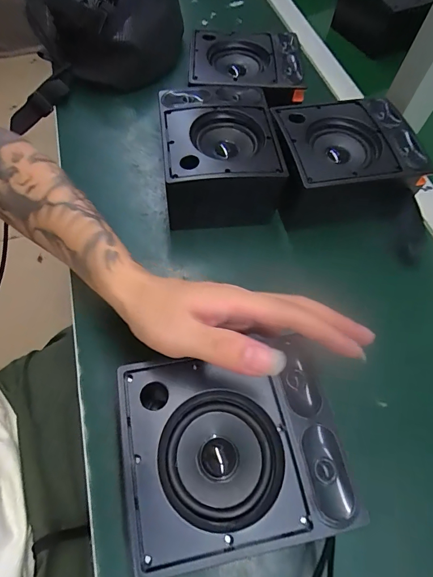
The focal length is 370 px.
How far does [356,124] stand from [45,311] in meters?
1.120

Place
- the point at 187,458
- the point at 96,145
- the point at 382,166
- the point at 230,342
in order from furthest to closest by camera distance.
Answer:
the point at 96,145 → the point at 382,166 → the point at 187,458 → the point at 230,342

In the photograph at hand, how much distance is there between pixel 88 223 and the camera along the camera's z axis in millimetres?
305

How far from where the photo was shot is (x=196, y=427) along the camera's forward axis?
26.2 centimetres

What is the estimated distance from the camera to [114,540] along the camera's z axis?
0.944 feet

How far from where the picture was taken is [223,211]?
0.388 meters

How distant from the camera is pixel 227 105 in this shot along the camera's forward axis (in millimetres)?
394

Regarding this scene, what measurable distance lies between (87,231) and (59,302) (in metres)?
1.014

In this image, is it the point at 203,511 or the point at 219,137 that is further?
the point at 219,137

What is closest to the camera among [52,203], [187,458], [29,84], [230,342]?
[230,342]

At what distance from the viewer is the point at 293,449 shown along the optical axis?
25.5cm

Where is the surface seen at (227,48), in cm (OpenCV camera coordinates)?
(1.4, -30.7, 45.0)

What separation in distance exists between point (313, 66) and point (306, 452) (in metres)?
0.550

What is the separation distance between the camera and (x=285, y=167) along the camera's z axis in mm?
355

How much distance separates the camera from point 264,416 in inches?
10.31

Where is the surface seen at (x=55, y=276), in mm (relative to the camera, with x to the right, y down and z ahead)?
(-534, -42, 1210)

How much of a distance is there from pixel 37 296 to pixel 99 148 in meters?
0.874

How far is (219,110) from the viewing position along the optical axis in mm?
395

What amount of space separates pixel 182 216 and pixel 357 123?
0.213 metres

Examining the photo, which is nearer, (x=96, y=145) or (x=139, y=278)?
(x=139, y=278)

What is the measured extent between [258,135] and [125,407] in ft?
0.982

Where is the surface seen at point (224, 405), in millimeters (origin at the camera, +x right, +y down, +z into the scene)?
(5, 79, 268)

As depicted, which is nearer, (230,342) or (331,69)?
(230,342)
